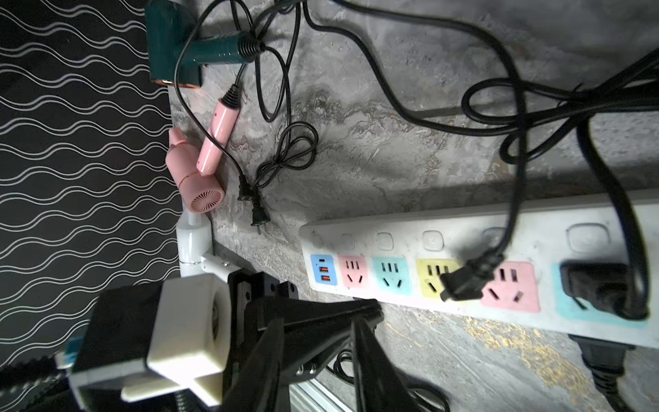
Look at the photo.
- What's the lateral misalignment of the black plug near (465, 282) relative to the jaws? Report lengths in mm. Write numbers in words.
- One hundred six millimetres right.
- Which way to the white power strip near (383, 258) from the tool tip, left or right?
- Right.
- Along the approach axis, how far is the black plug near (465, 282) ahead of the jaws? Report lengths in mm. Write numbers in words.
- Sixty-four millimetres.
